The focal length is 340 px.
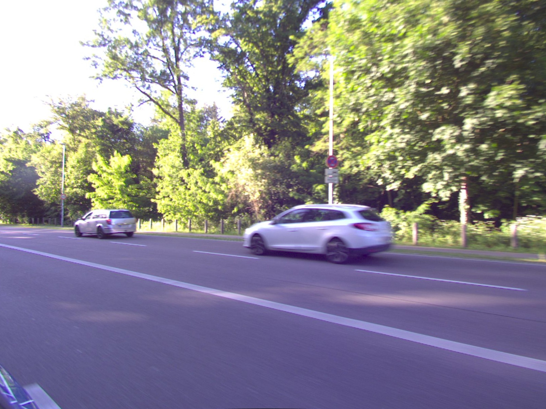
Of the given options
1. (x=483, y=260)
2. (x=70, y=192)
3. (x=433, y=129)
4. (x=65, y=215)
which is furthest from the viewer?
(x=65, y=215)

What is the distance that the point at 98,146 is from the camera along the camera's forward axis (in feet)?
124

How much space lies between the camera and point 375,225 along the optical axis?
7.88 meters

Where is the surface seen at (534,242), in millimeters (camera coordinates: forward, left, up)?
(12191, -9294, -1297)

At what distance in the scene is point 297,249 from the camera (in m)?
9.23

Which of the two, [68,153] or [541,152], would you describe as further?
[68,153]

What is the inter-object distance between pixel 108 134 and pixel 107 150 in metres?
2.34

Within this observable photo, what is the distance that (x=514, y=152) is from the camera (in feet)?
36.0

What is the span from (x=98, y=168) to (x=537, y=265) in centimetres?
3192

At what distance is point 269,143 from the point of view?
25902 mm

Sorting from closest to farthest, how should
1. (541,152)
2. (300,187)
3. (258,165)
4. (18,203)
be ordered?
(541,152)
(258,165)
(300,187)
(18,203)

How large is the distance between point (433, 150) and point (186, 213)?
17762mm

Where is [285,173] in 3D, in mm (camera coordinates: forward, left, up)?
(21447, -814, 1898)

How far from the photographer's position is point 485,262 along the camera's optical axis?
834 centimetres

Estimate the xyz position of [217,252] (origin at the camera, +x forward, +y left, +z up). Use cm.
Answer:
(1125, 185, -154)

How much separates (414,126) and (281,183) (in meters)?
10.4

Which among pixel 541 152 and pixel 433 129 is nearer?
pixel 541 152

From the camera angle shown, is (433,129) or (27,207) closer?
(433,129)

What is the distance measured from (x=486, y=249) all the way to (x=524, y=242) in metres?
1.23

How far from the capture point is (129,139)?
132 ft

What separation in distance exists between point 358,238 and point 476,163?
6.80m

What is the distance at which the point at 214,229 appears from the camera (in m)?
25.4

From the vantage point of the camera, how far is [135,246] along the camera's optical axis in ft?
44.4
